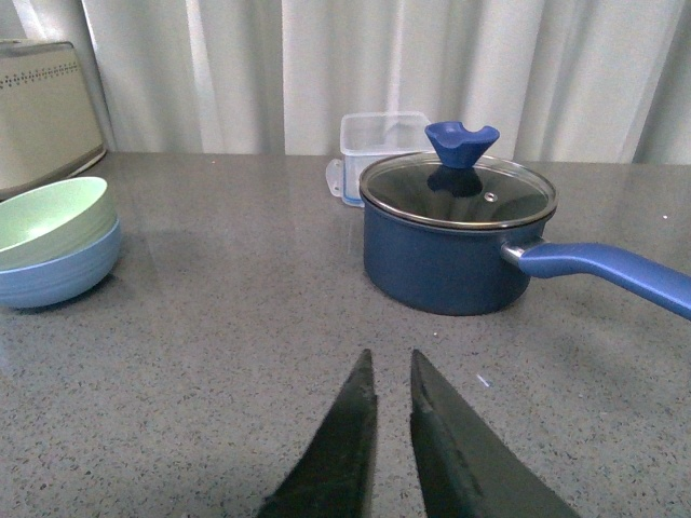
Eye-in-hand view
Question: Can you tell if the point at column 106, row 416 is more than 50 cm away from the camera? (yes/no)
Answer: No

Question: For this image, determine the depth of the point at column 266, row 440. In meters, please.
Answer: Around 0.262 m

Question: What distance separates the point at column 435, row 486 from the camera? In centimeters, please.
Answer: Around 7.8 cm

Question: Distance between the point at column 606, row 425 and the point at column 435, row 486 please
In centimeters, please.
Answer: Around 25.2 cm

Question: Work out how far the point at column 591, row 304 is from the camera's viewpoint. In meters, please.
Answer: Around 0.383 m

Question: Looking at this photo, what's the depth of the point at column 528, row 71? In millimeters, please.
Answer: Around 670 mm

